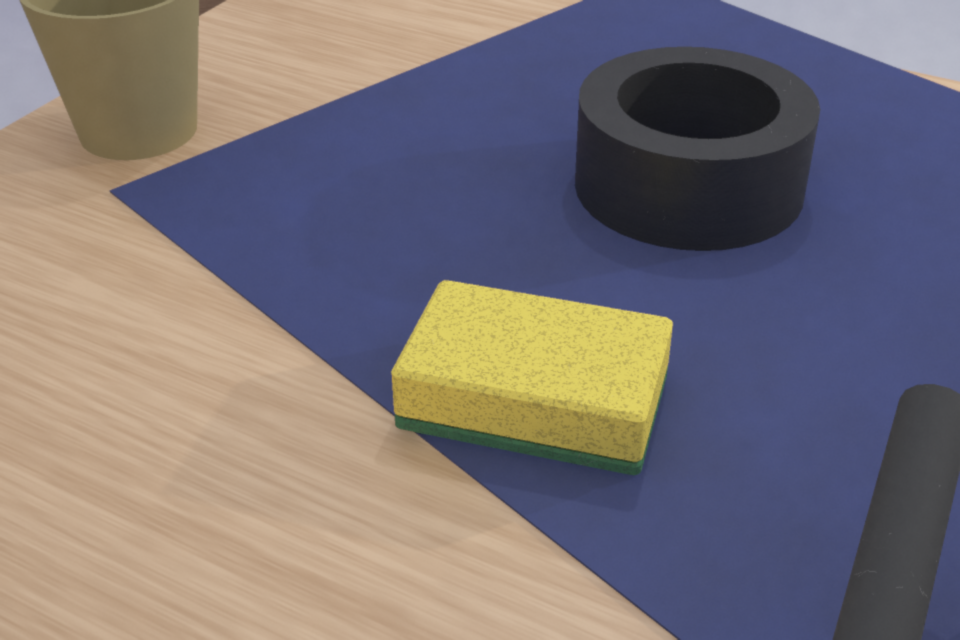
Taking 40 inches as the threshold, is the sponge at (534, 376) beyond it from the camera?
no
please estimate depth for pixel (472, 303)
Pixel (472, 303) sits about 19.3 inches away.
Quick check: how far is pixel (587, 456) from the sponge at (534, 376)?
It comes to 1.4 inches.
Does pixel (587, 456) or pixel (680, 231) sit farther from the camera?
pixel (680, 231)
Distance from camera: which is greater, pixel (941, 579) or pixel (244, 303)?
Pixel (244, 303) is more distant.
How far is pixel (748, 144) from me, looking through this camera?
It's roughly 21.6 inches from the lens.
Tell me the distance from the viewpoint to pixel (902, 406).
Estimated at 15.1 inches.
